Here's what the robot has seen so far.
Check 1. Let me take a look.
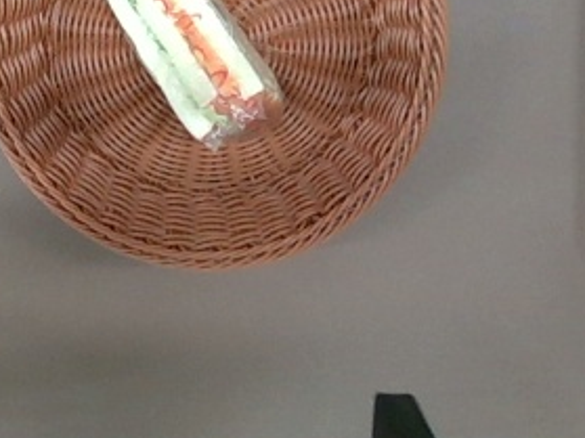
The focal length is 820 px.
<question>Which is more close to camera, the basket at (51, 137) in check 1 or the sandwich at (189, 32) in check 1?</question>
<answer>The sandwich.</answer>
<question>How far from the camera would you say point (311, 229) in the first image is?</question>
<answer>54.2 cm.</answer>
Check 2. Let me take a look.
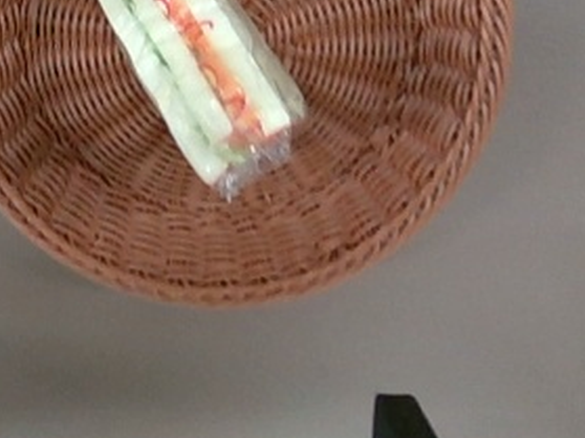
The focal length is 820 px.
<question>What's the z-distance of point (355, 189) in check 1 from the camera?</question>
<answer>54.0 cm.</answer>
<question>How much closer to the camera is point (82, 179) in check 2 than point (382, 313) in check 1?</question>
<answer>16.8 cm.</answer>
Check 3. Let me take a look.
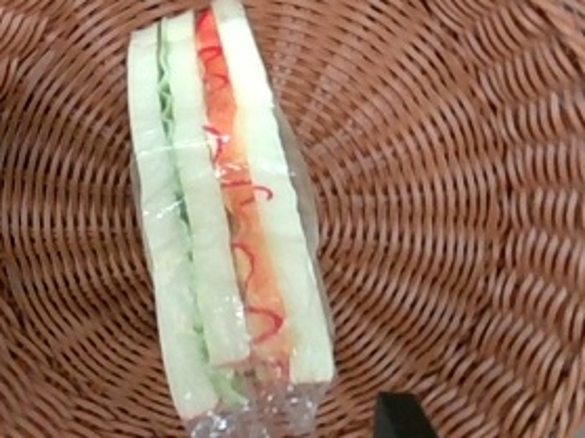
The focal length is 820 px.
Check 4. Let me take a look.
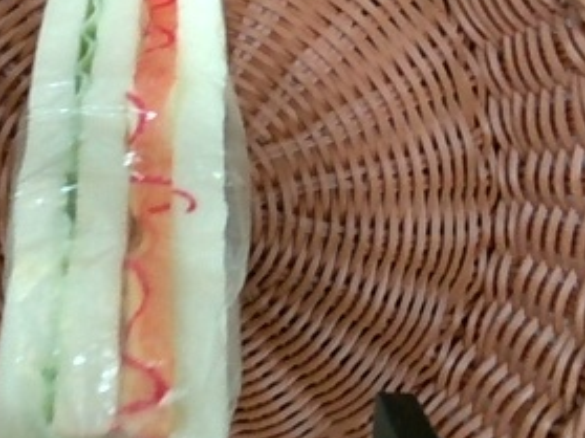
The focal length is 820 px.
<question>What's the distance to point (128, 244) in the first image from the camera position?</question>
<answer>53.2 cm.</answer>
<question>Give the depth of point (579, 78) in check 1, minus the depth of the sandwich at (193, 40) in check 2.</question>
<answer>22.5 cm.</answer>
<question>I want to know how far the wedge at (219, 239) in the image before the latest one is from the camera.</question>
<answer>24.8 cm.</answer>
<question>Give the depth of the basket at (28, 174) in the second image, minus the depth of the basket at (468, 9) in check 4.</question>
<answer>18.4 cm.</answer>
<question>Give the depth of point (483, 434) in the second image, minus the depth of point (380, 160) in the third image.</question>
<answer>27.3 cm.</answer>
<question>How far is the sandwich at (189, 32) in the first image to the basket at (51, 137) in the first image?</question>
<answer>14.0 cm.</answer>
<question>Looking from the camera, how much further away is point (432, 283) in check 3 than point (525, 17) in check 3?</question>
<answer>5.8 cm.</answer>
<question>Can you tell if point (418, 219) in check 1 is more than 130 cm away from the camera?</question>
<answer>No.</answer>
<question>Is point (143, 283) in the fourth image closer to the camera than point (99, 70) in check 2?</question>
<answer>Yes.</answer>
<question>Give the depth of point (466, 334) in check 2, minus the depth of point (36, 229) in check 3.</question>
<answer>23.0 cm.</answer>
